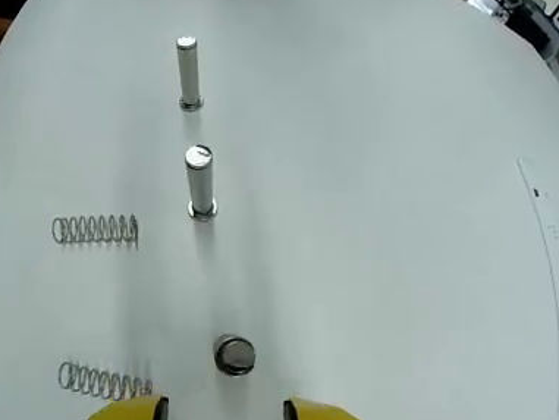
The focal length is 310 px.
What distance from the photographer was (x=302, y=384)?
0.153 meters

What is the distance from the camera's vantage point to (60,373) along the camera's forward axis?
12.4 centimetres

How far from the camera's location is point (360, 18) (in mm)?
316

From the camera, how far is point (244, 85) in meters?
0.227

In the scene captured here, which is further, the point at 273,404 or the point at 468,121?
the point at 468,121

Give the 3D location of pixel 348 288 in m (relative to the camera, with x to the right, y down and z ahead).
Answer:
(0.043, 0.045, 0.180)

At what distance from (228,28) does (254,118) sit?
0.118 metres

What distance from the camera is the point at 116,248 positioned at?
0.160 m

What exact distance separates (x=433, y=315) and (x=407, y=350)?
0.033 meters

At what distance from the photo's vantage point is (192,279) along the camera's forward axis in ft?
0.534

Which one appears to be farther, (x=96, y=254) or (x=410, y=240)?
(x=410, y=240)

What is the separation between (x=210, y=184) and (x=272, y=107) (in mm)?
102

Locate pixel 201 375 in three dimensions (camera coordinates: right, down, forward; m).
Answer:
(-0.039, 0.087, 0.144)

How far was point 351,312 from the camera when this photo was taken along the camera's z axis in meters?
0.175

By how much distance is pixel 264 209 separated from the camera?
18.8 centimetres

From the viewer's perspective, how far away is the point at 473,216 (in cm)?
23.0

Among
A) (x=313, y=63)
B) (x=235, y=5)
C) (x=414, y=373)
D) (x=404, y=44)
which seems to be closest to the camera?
(x=414, y=373)

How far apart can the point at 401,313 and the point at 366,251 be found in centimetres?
4.6

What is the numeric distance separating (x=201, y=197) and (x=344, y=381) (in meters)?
0.130

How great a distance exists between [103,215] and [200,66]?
0.465 ft

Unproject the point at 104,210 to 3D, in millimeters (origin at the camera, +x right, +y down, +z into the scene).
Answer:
(-104, -3, 167)

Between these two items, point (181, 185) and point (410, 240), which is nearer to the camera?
point (181, 185)

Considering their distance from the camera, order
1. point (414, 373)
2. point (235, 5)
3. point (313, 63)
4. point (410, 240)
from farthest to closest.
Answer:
point (235, 5) → point (313, 63) → point (410, 240) → point (414, 373)
